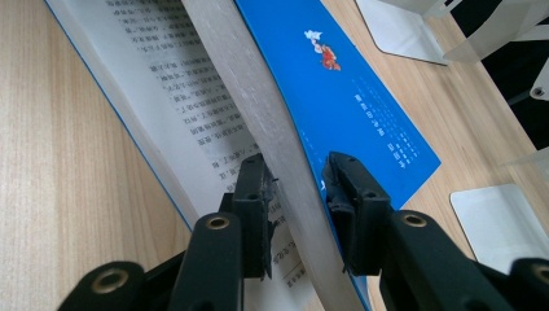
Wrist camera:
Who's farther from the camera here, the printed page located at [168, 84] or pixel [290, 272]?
The printed page located at [168, 84]
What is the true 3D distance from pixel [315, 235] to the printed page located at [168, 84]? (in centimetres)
11.1 cm
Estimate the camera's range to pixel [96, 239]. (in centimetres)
11.6 cm
